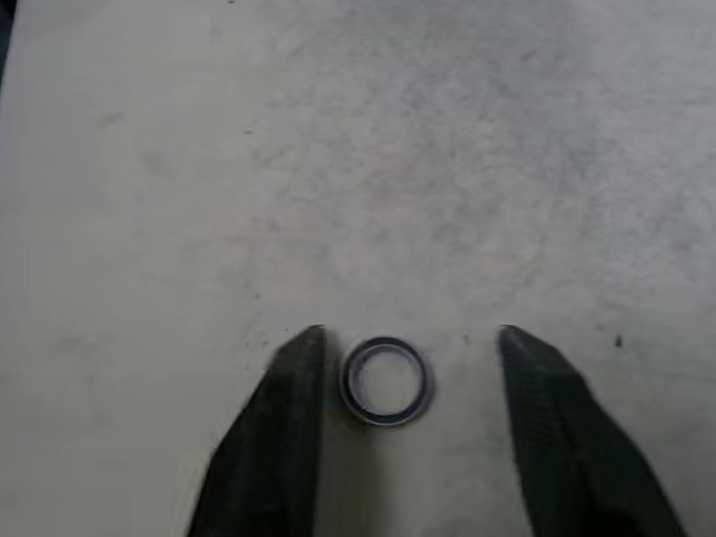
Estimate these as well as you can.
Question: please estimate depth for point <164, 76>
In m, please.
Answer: approx. 0.148 m

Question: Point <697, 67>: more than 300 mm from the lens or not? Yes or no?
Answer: no

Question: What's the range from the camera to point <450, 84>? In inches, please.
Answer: approx. 5.6 in

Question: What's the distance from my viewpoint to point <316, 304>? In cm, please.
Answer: approx. 11.1 cm

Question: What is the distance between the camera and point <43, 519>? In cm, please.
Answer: approx. 9.2 cm

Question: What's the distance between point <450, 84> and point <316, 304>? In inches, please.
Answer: approx. 3.1 in

